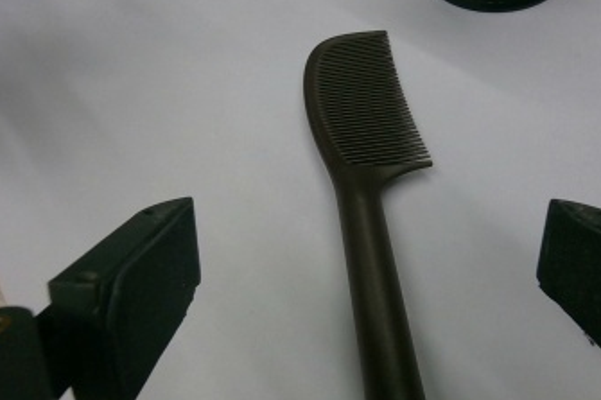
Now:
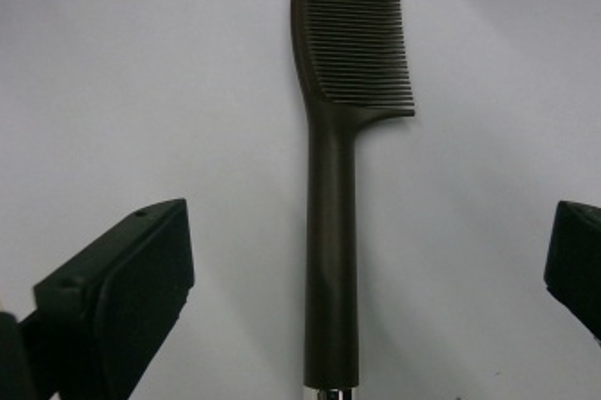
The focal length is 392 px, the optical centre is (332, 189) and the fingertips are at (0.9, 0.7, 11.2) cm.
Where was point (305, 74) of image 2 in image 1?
[325, 147]
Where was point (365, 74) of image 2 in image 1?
[380, 138]
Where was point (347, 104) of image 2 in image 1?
[368, 166]
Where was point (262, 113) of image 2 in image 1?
[291, 190]
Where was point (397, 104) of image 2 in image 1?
[414, 159]
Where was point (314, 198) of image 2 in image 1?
[351, 252]
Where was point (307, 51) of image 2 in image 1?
[324, 128]
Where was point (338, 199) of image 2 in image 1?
[375, 248]
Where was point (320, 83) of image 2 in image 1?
[340, 152]
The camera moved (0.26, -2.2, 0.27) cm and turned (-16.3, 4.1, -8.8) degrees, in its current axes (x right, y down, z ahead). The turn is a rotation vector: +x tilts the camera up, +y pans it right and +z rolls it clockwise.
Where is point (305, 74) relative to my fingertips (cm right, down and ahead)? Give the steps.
Match in image 1: (325, 147)
Lens distortion: small
With the camera's turn undone = (325, 147) rotated by (16.3, -4.1, 8.8) degrees = (311, 24)
Parallax in y = 24 - 74 = -50 px
Pixels from centre = 24 - 189 = -165 px
Depth = (focal length × move down - pixels from centre × move ahead) / parallax = (392 × (-2.2) - (-165) × 0.27) / (-50) = (-862.4 - (-44.55)) / (-50) = -817.85 / (-50) = 16.4 cm
Right of the camera = (x - centre x) × depth / focal length = (305 - 332) × 16.4 / 392 = -1.1 cm
Down from the camera = (y - centre y) × depth / focal length = (74 - 189) × 16.4 / 392 = -4.8 cm
Offset = (right, down, depth) - fingertips = (-1.1, -4.8, 16.4) - (0.9, 0.7, 11.2) = (-2.0, -5.5, 5.2) cm
Between the fingers? no
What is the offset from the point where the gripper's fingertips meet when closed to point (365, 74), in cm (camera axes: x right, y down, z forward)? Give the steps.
Match in image 1: (380, 138)
Lens distortion: small
With the camera's turn undone = (380, 138) rotated by (16.3, -4.1, 8.8) degrees = (371, 25)
Parallax in y = 25 - 74 = -49 px
Pixels from centre = 25 - 189 = -164 px
Depth = (focal length × move down - pixels from centre × move ahead) / parallax = (392 × (-2.2) - (-164) × 0.27) / (-49) = (-862.4 - (-44.28)) / (-49) = -818.12 / (-49) = 16.7 cm
Right of the camera = (x - centre x) × depth / focal length = (365 - 332) × 16.7 / 392 = 1.4 cm
Down from the camera = (y - centre y) × depth / focal length = (74 - 189) × 16.7 / 392 = -4.9 cm
Offset = (right, down, depth) - fingertips = (1.4, -4.9, 16.7) - (0.9, 0.7, 11.2) = (0.5, -5.6, 5.5) cm
Between the fingers? no
